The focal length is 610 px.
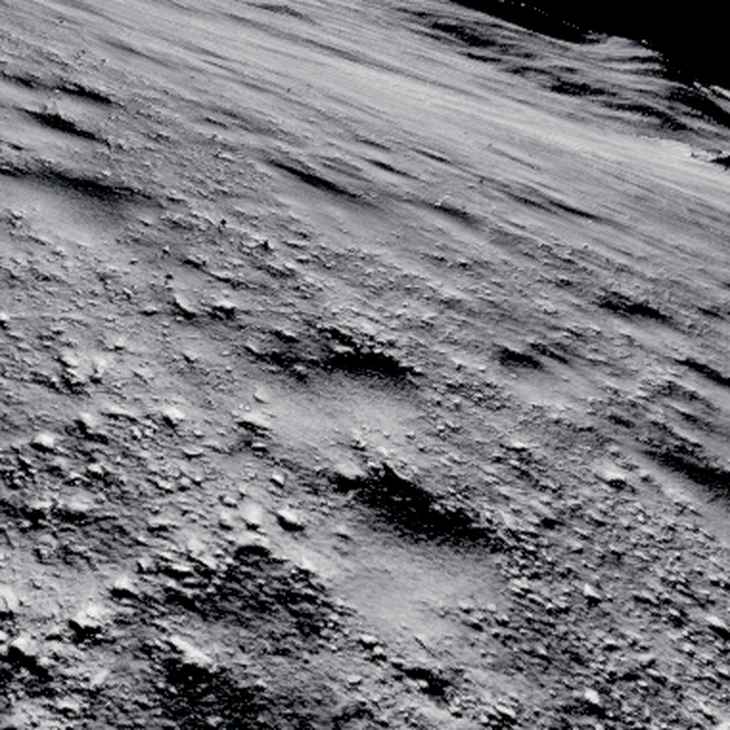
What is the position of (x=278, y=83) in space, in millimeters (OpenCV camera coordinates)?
(-1499, -4783, 10158)

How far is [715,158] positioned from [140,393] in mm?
76046

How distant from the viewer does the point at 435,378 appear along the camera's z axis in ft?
12.1

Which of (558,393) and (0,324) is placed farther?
(558,393)

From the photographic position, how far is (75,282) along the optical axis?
2.96m

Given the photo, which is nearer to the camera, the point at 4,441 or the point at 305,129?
the point at 4,441

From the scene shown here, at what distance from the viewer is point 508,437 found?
11.4ft

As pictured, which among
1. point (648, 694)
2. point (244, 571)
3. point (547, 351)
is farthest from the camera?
point (547, 351)

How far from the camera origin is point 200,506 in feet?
7.14

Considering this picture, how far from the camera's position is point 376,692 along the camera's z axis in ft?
6.31

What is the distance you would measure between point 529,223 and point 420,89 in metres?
39.0

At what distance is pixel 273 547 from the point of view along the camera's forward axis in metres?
2.18

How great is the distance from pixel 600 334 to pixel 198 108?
470cm

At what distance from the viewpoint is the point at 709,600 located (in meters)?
3.05

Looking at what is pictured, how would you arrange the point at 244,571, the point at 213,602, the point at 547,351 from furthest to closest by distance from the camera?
1. the point at 547,351
2. the point at 244,571
3. the point at 213,602

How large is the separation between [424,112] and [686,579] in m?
13.4

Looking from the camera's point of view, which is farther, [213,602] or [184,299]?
[184,299]

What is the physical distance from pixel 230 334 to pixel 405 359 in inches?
43.2

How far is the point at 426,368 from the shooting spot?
3.74 metres

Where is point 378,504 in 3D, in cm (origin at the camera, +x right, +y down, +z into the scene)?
(4, 58, 261)

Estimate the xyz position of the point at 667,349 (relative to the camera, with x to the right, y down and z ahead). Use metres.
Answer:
(2.57, -0.15, 5.83)

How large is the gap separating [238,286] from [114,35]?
23.7ft

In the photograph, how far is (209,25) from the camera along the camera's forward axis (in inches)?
1491
